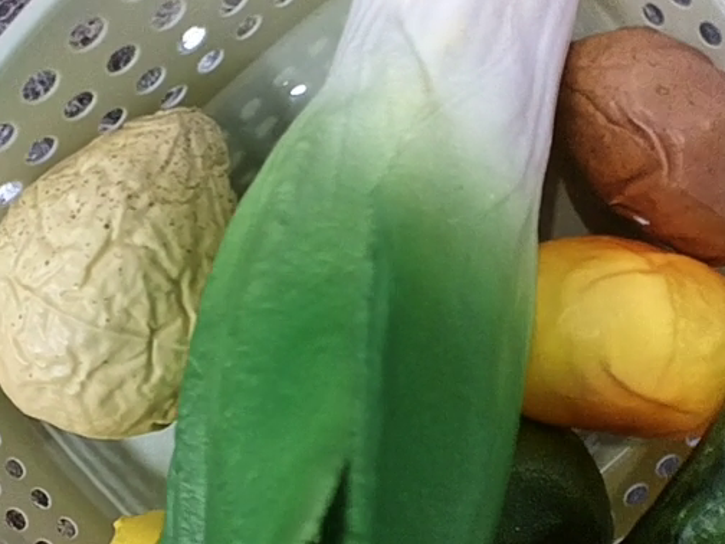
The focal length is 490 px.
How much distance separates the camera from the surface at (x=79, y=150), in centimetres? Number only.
10.4
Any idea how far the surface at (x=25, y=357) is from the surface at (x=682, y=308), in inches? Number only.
5.8
